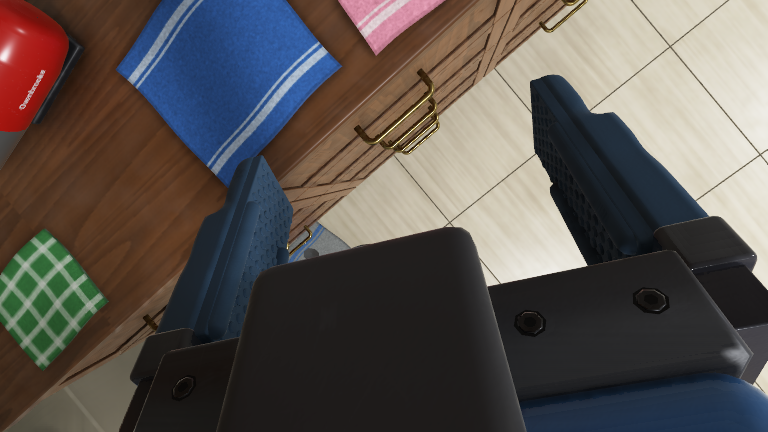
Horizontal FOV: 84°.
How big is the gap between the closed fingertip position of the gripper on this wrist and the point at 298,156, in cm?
36.5

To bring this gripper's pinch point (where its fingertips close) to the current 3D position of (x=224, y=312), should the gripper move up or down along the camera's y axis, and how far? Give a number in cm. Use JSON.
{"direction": "down", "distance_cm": 4.7}

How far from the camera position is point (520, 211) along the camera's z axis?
1.327 m

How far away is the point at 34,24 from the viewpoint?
454 millimetres

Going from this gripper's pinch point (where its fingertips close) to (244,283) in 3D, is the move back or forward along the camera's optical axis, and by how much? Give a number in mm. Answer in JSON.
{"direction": "back", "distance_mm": 35}

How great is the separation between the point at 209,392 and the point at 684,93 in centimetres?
150.4

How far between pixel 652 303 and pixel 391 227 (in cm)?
132.8

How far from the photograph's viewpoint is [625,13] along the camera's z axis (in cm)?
122.2

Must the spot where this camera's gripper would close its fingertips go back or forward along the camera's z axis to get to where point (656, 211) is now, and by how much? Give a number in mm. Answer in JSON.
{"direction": "back", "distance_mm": 70}

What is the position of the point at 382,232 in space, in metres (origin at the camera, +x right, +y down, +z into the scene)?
(-0.005, 0.054, 1.397)

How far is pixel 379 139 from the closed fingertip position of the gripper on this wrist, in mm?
474

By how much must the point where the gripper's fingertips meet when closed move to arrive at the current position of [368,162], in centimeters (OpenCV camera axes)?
(-4.4, -10.8, 89.8)

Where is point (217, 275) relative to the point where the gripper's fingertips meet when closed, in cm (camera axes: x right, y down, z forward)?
(-4.9, 3.9, -4.4)

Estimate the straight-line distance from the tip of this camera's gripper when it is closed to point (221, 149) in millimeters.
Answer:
409

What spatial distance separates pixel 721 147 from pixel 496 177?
63.3cm

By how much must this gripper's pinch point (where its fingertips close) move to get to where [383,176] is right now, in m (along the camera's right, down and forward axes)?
(-0.007, -0.103, 1.219)

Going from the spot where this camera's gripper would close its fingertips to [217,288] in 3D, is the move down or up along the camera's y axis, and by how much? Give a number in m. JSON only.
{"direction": "down", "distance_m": 0.042}

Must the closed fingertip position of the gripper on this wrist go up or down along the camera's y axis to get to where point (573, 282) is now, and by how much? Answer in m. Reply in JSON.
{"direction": "down", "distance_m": 0.034}

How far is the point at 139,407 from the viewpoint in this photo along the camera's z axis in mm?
89

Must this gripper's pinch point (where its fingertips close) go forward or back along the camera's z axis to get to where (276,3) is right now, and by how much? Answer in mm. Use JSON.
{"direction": "forward", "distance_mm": 323}
